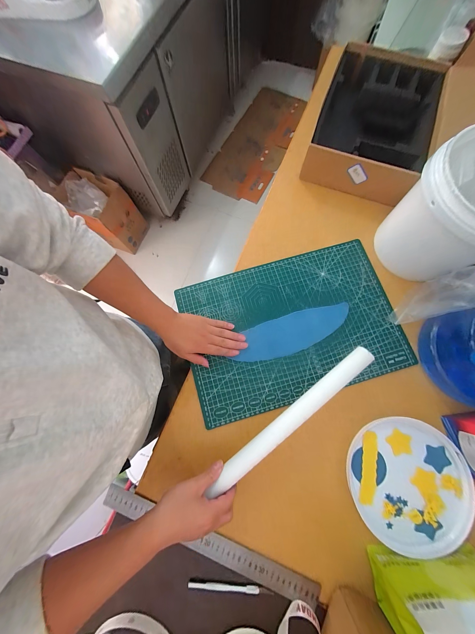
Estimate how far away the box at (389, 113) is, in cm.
51.6
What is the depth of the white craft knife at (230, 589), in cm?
34.9
